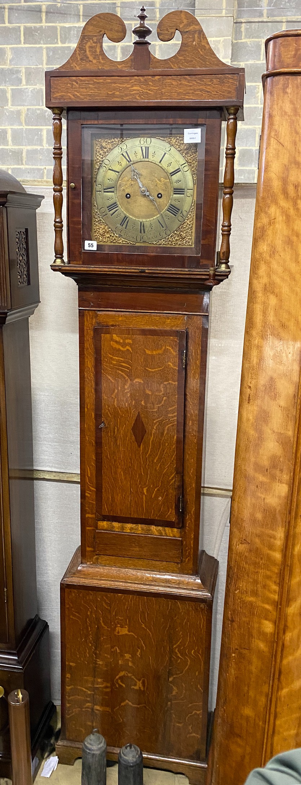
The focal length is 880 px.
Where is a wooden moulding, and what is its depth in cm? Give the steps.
Pixel: (132, 71)
Opposite edges: (47, 72), (243, 71)
Size in the image = √((243 - 47)² + (72 - 71)²) = 196 px
Real size ≈ 53.3 cm
Distance from the camera = focal length × real size / size in the image = 880 × 53.3 / 196 = 239.3 cm
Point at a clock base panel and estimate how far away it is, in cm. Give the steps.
Pixel: (137, 664)
Opposite edges: (120, 570), (154, 766)
Size in the image = √((154 - 120)² + (766 - 570)²) = 199 px
Real size ≈ 63.8 cm
Distance from the camera = focal length × real size / size in the image = 880 × 63.8 / 199 = 282.1 cm
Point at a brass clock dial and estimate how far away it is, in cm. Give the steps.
Pixel: (144, 190)
Opposite edges: (140, 242), (148, 136)
Size in the image = √((148 - 140)² + (242 - 136)²) = 106 px
Real size ≈ 29.9 cm
Distance from the camera = focal length × real size / size in the image = 880 × 29.9 / 106 = 248.2 cm
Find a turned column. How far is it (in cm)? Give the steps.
Pixel: (228, 187)
Opposite edges: (223, 268), (233, 107)
Size in the image = √((233 - 223)² + (268 - 107)²) = 161 px
Real size ≈ 44.5 cm
Distance from the camera = focal length × real size / size in the image = 880 × 44.5 / 161 = 243.2 cm
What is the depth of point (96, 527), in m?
2.823
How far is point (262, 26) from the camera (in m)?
2.493
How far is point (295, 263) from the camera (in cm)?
149.5
